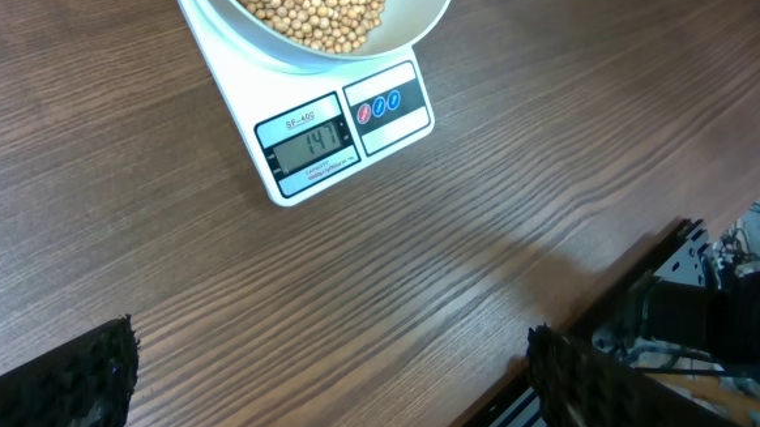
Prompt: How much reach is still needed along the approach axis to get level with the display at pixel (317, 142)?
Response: Estimated 22 centimeters.

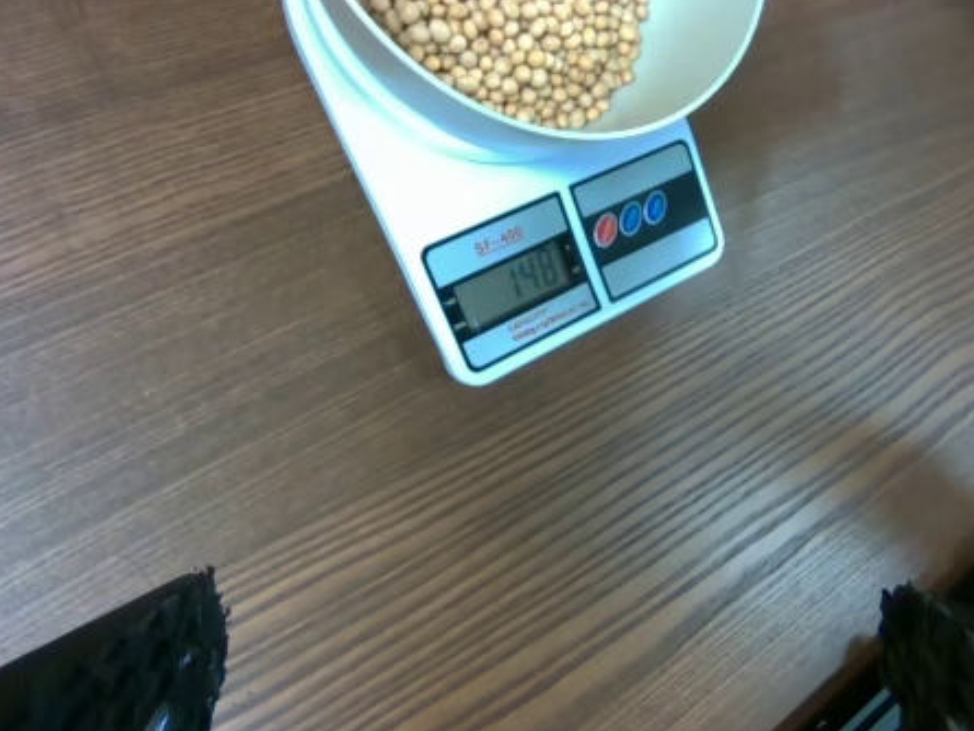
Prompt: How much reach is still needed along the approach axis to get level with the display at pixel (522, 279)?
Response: Estimated 22 centimeters.

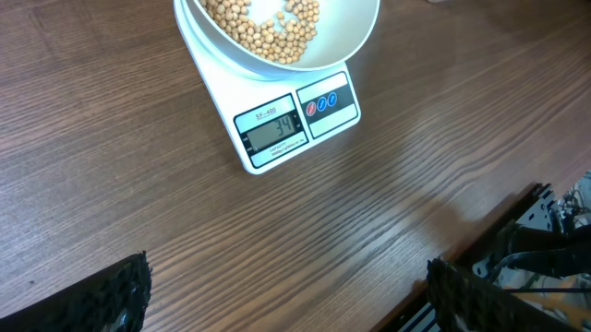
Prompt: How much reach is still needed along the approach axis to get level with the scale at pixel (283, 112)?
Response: Estimated 22 centimeters.

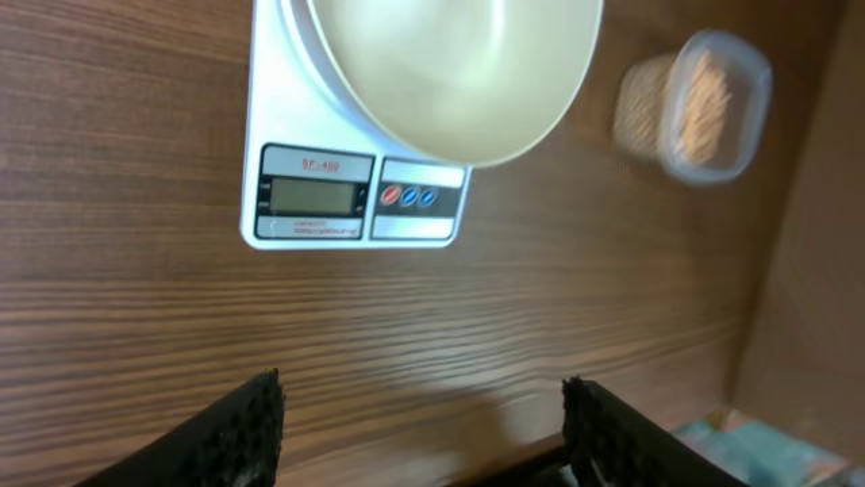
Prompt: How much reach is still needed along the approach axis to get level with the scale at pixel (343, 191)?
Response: Estimated 18 centimeters.

